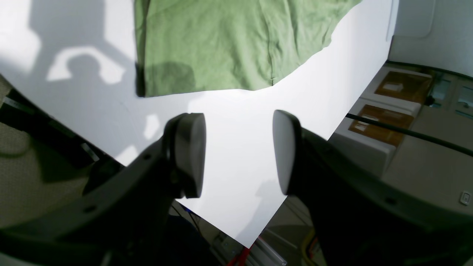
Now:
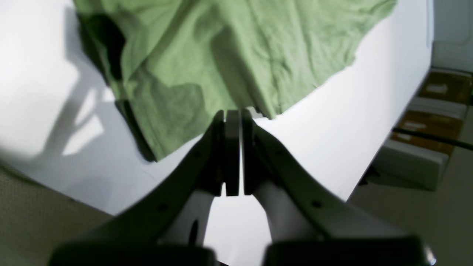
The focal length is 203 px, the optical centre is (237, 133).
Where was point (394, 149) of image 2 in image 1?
[350, 138]
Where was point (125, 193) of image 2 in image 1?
[100, 120]
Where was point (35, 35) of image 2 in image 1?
out of view
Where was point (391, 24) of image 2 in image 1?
[357, 12]
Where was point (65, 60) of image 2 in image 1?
out of view
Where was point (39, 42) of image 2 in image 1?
out of view
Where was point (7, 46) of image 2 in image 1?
out of view
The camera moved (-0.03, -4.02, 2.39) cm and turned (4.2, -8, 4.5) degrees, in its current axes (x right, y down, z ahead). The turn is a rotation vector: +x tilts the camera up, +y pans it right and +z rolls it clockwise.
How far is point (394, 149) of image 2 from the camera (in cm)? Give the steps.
Same point in image 1: (350, 138)
Lens distortion: small
Corrected for the turn = (350, 138) rotated by (-4.2, 8, -4.5) degrees = (392, 143)
Parallax in y = 143 - 149 = -6 px, too small to triangulate
Depth by eye ~ 137.1 cm
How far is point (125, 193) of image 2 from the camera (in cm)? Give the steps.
Same point in image 1: (100, 120)
Lens distortion: small
Corrected for the turn = (100, 120) rotated by (-4.2, 8, -4.5) degrees = (138, 144)
Parallax in y = 144 - 193 = -49 px
Pixels from centre = 144 - 133 = 11 px
Depth = (focal length * move down - pixels from centre * move ahead) / parallax = (203 * (-4.02) - 11 * 2.39) / (-49) = (-816.06 - 26.29) / (-49) = -842.35 / (-49) = 17.2 cm
